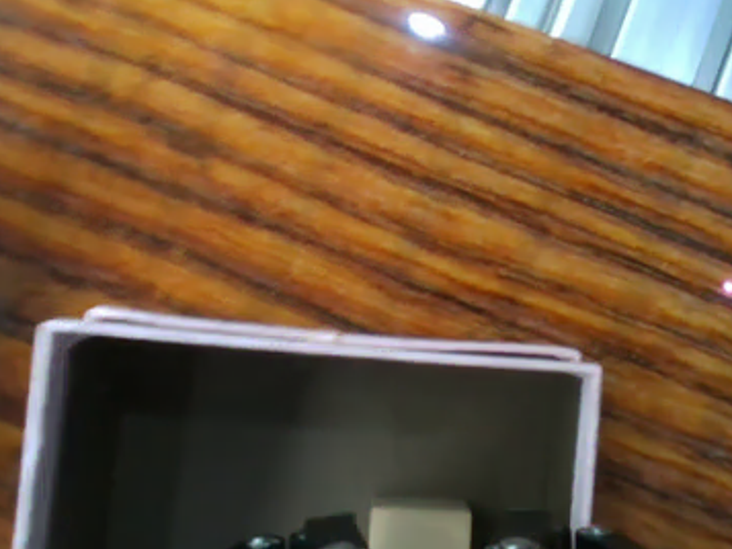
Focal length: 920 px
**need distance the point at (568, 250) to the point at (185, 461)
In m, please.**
0.146 metres

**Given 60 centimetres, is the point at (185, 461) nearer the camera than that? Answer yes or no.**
yes

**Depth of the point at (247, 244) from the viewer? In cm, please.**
32.1 centimetres

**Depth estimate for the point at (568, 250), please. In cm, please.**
31.6 centimetres

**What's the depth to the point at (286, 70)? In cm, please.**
32.4 centimetres

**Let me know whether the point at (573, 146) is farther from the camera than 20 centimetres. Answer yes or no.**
yes

